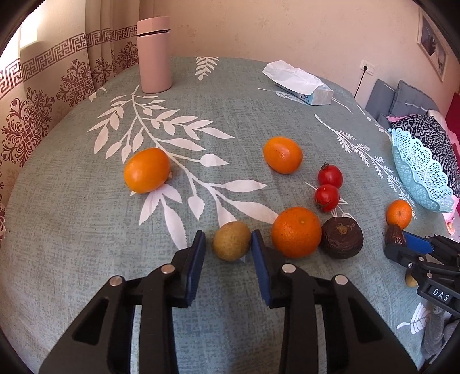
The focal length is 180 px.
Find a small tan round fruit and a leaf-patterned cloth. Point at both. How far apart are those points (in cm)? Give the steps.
Small tan round fruit: pixel (231, 240), depth ≈ 11.2 cm
Leaf-patterned cloth: pixel (86, 230), depth ≈ 11.7 cm
Difference in the image plane ≈ 12.7 cm
Depth difference = 11.7 - 11.2 = 0.5 cm
Distance = √(difference in the image plane² + depth difference²) = √(12.7² + 0.5²) = 12.7 cm
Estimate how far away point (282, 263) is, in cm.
8.3
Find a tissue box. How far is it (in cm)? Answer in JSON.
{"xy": [305, 86], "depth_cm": 29.1}
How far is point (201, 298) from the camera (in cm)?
10.2
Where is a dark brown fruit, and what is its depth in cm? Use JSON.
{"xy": [342, 238], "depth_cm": 11.7}
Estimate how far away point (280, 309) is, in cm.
10.0
